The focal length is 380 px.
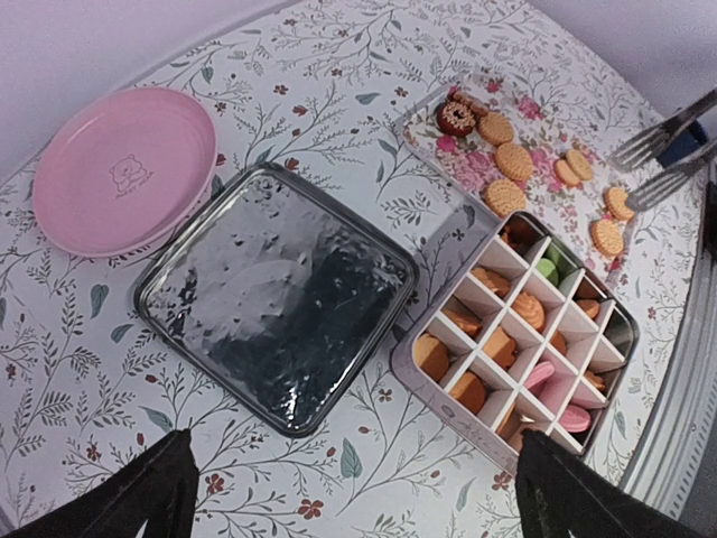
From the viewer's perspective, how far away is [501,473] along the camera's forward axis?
0.281 metres

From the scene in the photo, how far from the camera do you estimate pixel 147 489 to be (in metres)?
0.066

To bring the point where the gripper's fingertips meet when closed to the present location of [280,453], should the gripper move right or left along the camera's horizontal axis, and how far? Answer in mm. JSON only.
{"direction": "left", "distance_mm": 57}

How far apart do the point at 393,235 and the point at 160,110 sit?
277 millimetres

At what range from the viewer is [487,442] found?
25.4cm

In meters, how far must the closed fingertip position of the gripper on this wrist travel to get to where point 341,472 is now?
0.204

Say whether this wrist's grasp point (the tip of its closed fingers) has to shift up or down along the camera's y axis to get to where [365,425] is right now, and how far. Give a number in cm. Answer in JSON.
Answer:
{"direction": "down", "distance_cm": 7.5}

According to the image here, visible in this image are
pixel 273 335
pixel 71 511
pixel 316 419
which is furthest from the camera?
pixel 273 335

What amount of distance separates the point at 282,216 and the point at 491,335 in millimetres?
205

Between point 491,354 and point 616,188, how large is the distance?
0.316 meters

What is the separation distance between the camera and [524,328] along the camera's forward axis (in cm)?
28.3

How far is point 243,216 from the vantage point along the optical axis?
1.078 feet

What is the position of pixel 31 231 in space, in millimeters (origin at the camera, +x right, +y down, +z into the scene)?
(-325, -33, 288)

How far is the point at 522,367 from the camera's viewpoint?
0.278 meters

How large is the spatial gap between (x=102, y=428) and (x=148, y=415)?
4.5 cm

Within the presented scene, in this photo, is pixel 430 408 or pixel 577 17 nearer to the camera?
pixel 430 408

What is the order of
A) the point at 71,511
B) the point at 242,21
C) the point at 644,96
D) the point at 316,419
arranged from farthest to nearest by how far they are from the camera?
the point at 644,96, the point at 242,21, the point at 316,419, the point at 71,511

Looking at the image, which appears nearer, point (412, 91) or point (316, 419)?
point (316, 419)

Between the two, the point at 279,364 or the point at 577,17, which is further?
the point at 577,17

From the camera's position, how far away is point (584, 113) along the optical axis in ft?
1.597

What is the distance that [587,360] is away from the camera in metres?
0.277

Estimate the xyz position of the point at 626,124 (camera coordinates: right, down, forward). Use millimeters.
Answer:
(462, -236, 508)

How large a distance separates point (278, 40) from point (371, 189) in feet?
0.835

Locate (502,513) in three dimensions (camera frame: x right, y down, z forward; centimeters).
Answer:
(12.8, 21.7, 26.6)

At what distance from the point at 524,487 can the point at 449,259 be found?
27.5 centimetres

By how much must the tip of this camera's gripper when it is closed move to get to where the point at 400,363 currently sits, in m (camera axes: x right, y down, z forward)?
(0.033, 0.022, 0.183)

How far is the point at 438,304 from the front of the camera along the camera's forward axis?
10.86 inches
